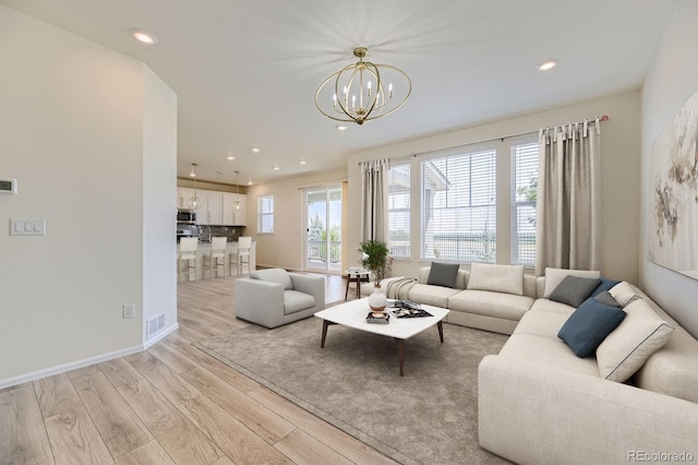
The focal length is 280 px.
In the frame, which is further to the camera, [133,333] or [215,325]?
[215,325]

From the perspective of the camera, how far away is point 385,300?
2.79 meters

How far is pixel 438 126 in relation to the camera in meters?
4.53

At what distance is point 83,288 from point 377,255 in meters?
3.87

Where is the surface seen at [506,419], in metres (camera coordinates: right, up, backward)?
(0.79, -0.94, -1.42)

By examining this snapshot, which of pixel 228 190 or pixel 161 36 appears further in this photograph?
pixel 228 190

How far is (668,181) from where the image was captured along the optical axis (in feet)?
7.12

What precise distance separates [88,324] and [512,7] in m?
4.35

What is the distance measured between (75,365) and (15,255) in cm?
102

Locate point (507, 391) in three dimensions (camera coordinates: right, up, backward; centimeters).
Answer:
(79, -79, -141)

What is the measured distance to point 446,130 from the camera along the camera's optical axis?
186 inches

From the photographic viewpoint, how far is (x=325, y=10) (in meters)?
2.11

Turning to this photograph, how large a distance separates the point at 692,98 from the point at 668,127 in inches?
22.2

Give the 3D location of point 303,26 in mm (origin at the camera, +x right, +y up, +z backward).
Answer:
(-367, 1665, -2283)

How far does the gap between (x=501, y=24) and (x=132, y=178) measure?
358cm

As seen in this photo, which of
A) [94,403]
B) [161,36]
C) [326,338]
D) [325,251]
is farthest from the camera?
[325,251]

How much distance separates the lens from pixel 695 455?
3.47ft

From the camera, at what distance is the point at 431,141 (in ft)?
16.5

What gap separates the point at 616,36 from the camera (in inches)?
95.2

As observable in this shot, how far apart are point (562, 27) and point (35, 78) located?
14.1 ft

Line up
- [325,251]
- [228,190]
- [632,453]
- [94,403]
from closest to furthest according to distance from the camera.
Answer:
[632,453] < [94,403] < [325,251] < [228,190]

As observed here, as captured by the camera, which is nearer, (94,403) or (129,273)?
(94,403)

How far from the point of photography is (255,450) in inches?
60.6
